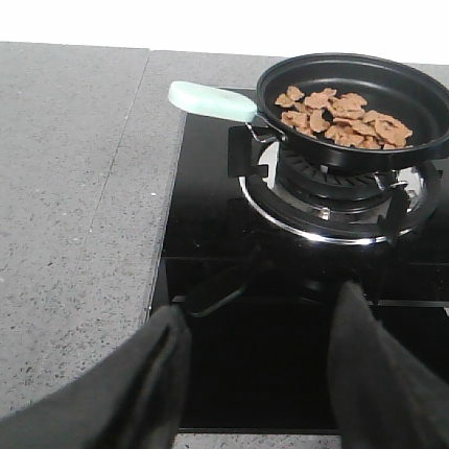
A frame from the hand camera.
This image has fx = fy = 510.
d(the pale handle at (x=213, y=101), the meat at (x=341, y=117))	0.126 m
the pale handle overall length	0.061 m
closer to camera (the meat vs the pale handle)	the pale handle
